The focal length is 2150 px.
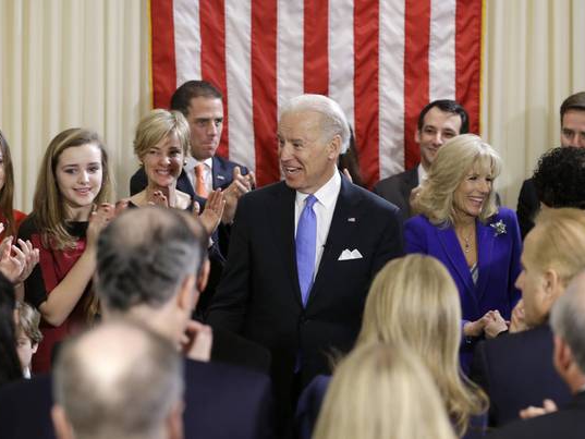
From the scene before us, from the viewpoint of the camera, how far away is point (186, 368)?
187 inches

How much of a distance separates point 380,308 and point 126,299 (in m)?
1.12

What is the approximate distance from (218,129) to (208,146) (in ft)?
0.44

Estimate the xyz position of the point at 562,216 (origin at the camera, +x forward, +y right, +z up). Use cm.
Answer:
(627, 79, 1)

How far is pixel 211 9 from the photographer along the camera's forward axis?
40.8ft

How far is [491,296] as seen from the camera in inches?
379

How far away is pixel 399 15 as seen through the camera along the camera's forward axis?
491 inches

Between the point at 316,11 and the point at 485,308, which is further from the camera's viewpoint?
the point at 316,11

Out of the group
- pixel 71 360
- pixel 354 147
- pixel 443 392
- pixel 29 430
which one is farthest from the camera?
pixel 354 147

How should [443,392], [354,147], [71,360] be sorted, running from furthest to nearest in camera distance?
[354,147], [443,392], [71,360]

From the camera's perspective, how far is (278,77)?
12.5 metres

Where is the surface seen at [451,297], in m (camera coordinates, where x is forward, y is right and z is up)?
(5.69, 0.42, -0.21)

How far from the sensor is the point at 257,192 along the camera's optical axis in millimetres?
8923

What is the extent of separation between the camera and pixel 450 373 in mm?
5642

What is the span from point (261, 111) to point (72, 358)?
8.96 m

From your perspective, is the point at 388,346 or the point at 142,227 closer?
the point at 388,346

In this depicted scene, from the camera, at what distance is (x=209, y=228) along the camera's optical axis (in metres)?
9.93

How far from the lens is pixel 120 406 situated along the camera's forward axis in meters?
3.50

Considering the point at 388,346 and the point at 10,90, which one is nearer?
the point at 388,346

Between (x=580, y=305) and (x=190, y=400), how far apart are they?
2.92ft

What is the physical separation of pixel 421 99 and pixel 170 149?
8.33 ft

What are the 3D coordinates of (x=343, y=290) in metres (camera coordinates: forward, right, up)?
(8.52, 0.20, -0.28)

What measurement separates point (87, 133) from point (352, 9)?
118 inches
